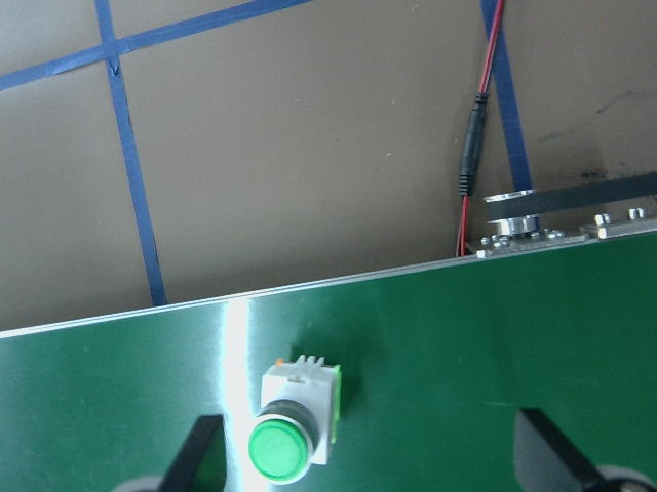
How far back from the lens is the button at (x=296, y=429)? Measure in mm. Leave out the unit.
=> 204
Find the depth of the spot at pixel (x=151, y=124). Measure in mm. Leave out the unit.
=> 317
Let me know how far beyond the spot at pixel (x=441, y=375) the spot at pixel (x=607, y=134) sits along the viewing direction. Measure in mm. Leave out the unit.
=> 47
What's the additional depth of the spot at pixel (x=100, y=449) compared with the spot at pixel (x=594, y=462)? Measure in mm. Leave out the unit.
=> 43
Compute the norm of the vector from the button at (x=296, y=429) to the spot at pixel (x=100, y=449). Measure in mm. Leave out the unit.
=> 129
